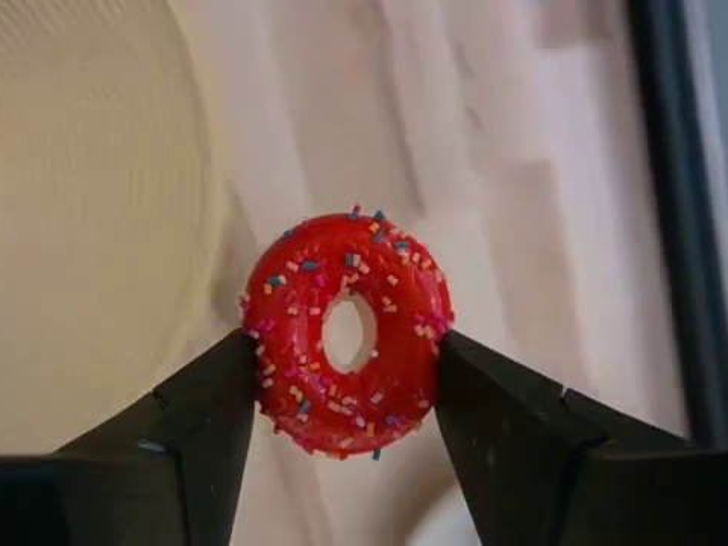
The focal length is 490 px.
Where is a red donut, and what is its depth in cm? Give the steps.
Pixel: (346, 255)
Opposite edges: (326, 216), (376, 457)
Size in pixels = sqrt((376 - 326)**2 + (457 - 216)**2) = 246 px
Physical size ~ 5.0 cm
Distance from the camera = focal length * physical size / size in pixels = 490 * 5.0 / 246 = 10.0 cm
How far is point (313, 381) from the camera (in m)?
0.095
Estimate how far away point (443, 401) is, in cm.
10.2
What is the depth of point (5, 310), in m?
0.247
